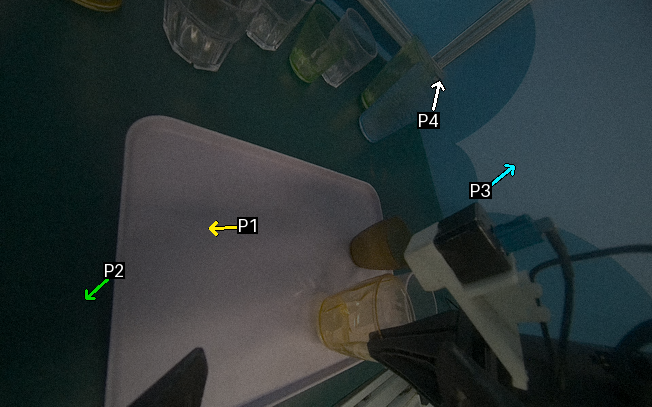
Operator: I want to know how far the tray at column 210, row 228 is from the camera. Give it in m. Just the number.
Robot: 0.23
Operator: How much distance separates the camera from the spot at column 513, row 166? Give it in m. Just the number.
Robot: 0.62
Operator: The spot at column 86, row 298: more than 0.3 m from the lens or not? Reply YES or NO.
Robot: NO
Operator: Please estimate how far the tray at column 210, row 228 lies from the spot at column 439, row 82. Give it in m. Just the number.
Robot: 0.86
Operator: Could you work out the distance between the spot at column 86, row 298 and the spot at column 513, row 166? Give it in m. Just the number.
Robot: 0.85
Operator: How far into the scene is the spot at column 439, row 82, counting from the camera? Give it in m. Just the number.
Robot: 0.76
